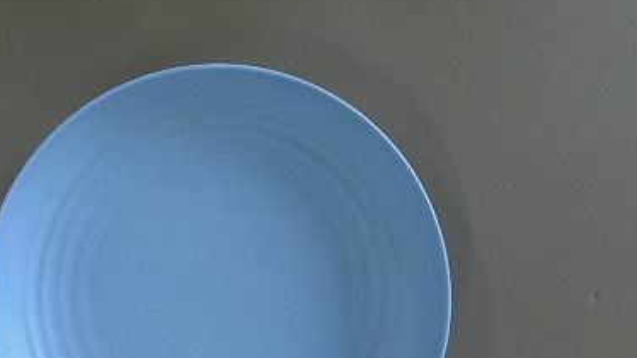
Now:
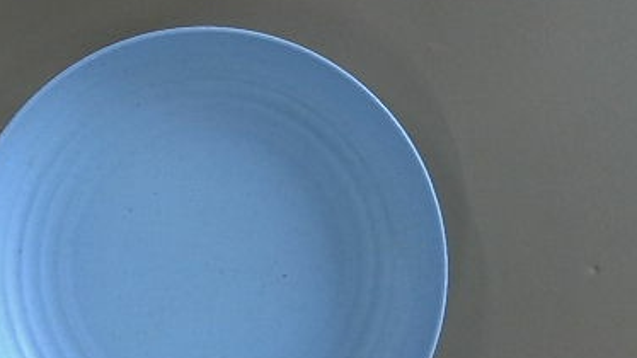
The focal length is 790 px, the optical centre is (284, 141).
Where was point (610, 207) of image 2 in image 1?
[610, 235]
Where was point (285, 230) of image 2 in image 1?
[294, 259]
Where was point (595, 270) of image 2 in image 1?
[595, 297]
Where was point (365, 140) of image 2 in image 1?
[371, 172]
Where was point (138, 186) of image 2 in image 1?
[154, 216]
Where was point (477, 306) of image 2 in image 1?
[481, 331]
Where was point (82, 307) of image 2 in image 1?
[100, 333]
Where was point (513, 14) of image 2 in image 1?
[515, 49]
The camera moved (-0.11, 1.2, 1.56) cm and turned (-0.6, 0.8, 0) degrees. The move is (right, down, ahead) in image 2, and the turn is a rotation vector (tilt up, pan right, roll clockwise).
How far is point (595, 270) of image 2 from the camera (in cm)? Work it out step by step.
Same point in image 1: (595, 297)
Lens distortion: small
With the camera's turn undone = (595, 297) rotated by (0.6, -0.8, 0) degrees = (582, 288)
Shift in y = 288 - 270 = 18 px
Pixels from centre = 288 - 141 = 147 px
Depth = (focal length * move down - pixels from centre * move ahead) / shift = (790 * 1.2 - 147 * 1.56) / 18 = (948 - 229.32) / 18 = 718.68 / 18 = 39.9 cm
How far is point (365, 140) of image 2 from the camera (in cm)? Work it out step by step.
Same point in image 1: (371, 172)
Lens distortion: small
With the camera's turn undone = (371, 172) rotated by (0.6, -0.8, 0) degrees = (360, 164)
Shift in y = 164 - 140 = 24 px
Pixels from centre = 164 - 141 = 23 px
Depth = (focal length * move down - pixels from centre * move ahead) / shift = (790 * 1.2 - 23 * 1.56) / 24 = (948 - 35.88) / 24 = 912.12 / 24 = 38.0 cm
